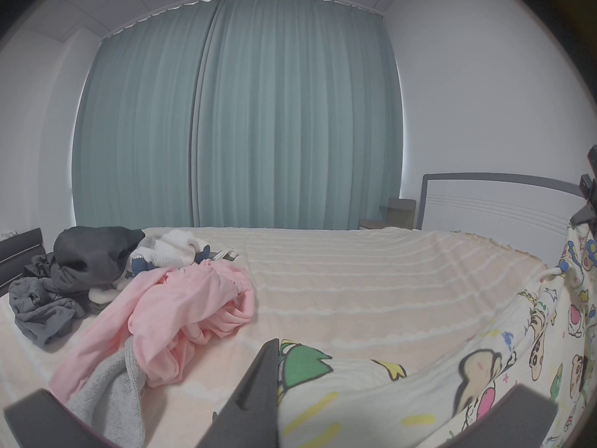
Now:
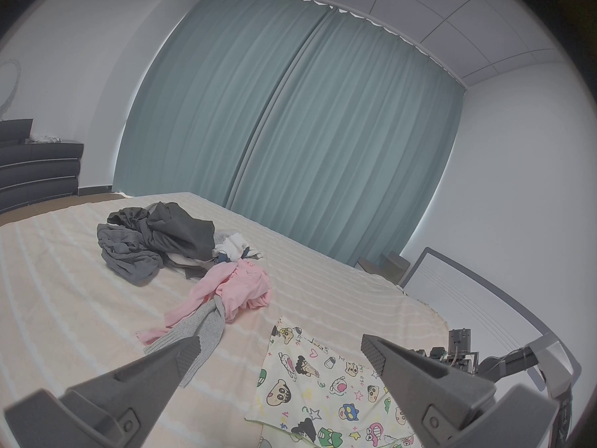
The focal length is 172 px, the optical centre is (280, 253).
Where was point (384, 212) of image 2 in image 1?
[363, 161]
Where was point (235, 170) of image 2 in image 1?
[189, 185]
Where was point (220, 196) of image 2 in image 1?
[185, 218]
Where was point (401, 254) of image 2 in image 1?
[401, 195]
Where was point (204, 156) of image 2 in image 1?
[153, 187]
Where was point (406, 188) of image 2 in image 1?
[373, 127]
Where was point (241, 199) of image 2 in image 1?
[208, 212]
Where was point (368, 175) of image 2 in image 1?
[328, 129]
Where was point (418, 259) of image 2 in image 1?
[421, 191]
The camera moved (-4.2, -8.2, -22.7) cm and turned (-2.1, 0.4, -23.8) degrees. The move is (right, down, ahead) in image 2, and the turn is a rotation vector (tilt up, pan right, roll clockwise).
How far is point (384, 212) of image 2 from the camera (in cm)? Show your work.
Same point in image 1: (363, 161)
Lens distortion: too large to triangulate
Depth by eye ≈ 146.2 cm
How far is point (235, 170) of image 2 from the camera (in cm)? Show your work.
Same point in image 1: (189, 185)
Lens distortion: too large to triangulate
Depth by eye ≈ 138.6 cm
